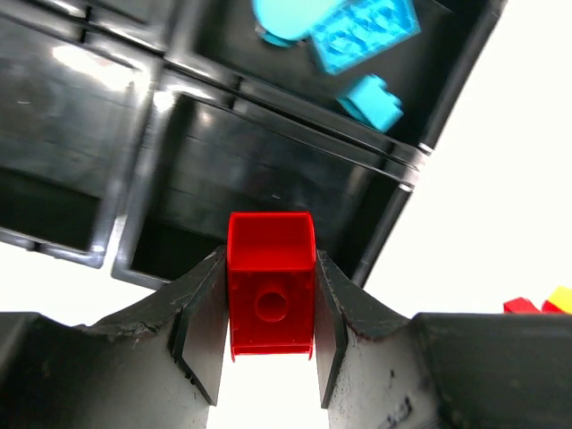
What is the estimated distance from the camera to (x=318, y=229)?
0.290 meters

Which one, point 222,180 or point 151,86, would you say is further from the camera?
point 222,180

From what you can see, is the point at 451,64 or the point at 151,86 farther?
the point at 451,64

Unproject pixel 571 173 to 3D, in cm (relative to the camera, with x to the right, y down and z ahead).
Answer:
(25.0, -3.8, 30.4)

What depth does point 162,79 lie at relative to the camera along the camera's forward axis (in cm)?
16.7

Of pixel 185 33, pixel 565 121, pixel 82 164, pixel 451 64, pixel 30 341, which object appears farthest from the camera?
pixel 565 121

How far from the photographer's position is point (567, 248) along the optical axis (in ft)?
1.081

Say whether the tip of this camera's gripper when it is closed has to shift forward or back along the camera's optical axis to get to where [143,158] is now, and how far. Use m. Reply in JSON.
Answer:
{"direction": "forward", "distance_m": 0.029}

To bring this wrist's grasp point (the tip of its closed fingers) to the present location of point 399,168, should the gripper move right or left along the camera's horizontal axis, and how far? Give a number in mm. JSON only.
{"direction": "right", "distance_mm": 71}

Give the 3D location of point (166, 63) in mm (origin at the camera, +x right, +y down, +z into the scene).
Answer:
(-56, -73, 165)

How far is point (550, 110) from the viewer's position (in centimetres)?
28.2

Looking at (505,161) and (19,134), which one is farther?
(505,161)

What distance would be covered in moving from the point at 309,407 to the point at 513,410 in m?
0.373

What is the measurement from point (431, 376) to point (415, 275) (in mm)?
303

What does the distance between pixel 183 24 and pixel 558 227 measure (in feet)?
1.157

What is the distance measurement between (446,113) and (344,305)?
19.2cm

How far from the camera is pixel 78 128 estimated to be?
24.1 cm

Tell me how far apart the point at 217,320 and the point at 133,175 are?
10.2 centimetres

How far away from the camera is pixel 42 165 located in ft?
0.807

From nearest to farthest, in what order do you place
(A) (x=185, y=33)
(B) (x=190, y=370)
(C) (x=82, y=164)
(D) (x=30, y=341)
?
(D) (x=30, y=341) < (B) (x=190, y=370) < (A) (x=185, y=33) < (C) (x=82, y=164)

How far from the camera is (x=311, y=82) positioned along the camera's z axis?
9.83 inches

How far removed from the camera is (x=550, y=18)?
0.849 ft

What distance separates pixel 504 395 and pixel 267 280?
0.105 meters

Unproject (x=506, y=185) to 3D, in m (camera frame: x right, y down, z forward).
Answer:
(0.190, -0.028, 0.300)

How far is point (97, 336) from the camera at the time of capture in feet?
0.145

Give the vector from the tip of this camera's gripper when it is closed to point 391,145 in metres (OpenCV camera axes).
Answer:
(0.064, -0.057, 0.043)

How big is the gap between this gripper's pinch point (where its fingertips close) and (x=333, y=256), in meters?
0.154
